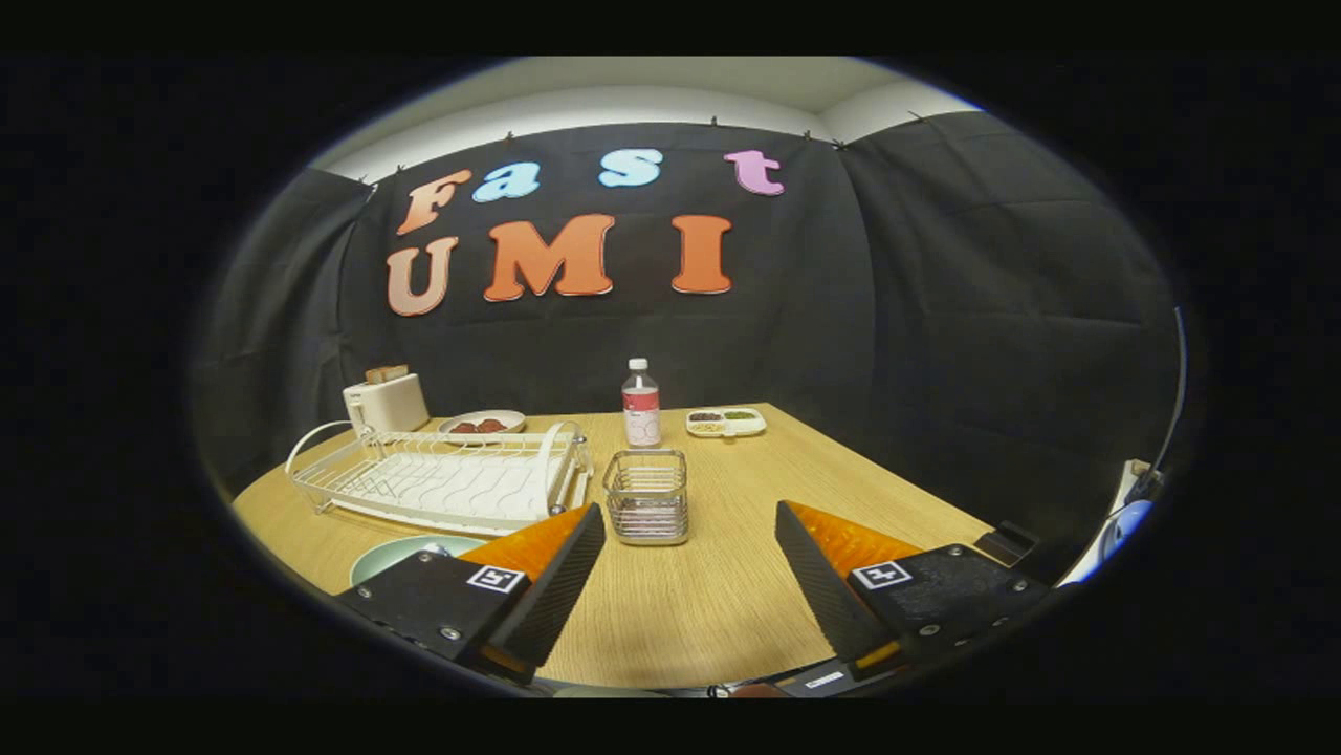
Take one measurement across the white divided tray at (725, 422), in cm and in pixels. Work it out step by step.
Real size ~ 15.9 cm
Opposite edges: (685, 423), (766, 423)
Apparent size = 766 - 685 = 81 px
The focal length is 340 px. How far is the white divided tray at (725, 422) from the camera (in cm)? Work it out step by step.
Depth = focal length * real size / apparent size = 340 * 15.9 / 81 = 66.7 cm
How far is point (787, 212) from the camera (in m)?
0.80
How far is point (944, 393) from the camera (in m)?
0.65
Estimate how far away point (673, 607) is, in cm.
21.1
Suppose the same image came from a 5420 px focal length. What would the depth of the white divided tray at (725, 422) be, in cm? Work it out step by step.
Depth = focal length * real size / apparent size = 5420 * 15.9 / 81 = 1063.9 cm
